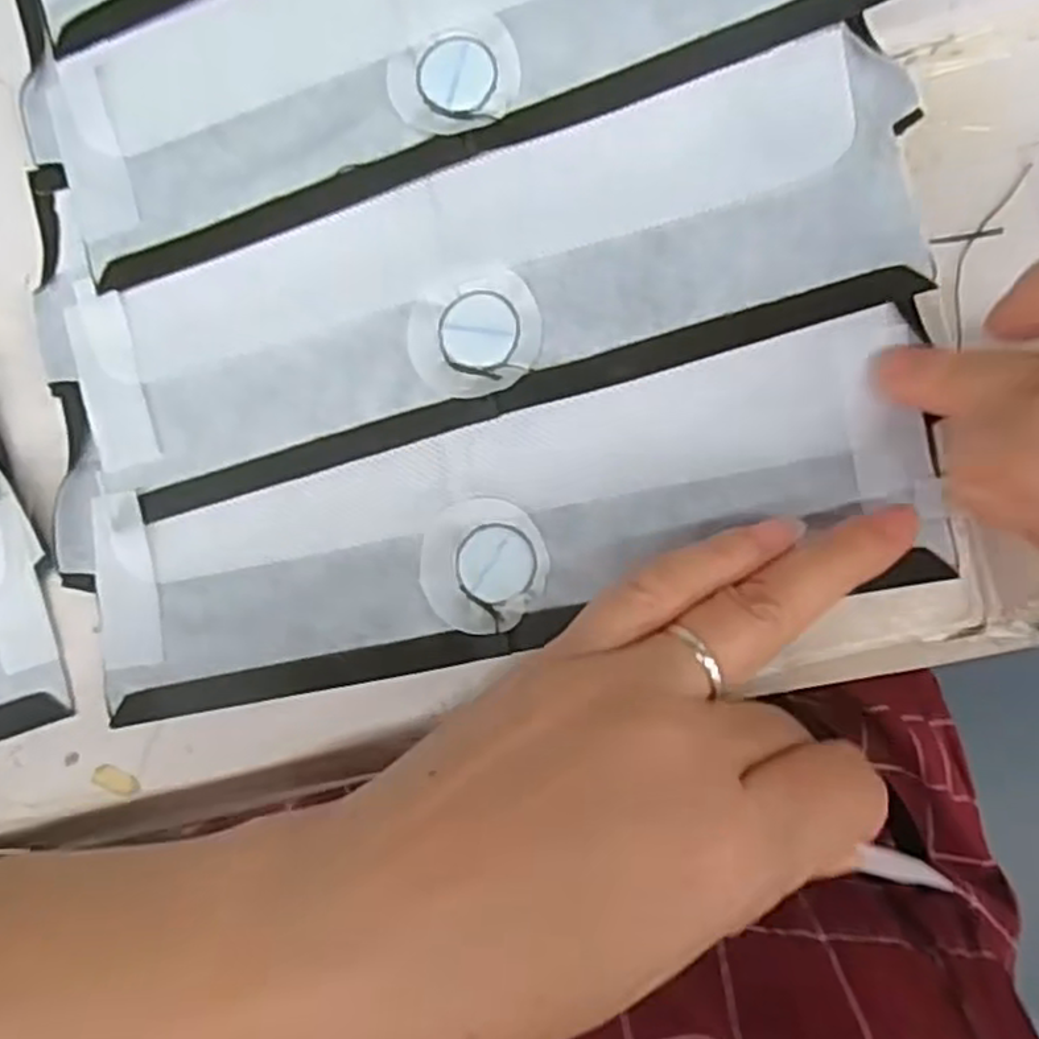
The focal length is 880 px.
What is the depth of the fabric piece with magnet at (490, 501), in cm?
23.8
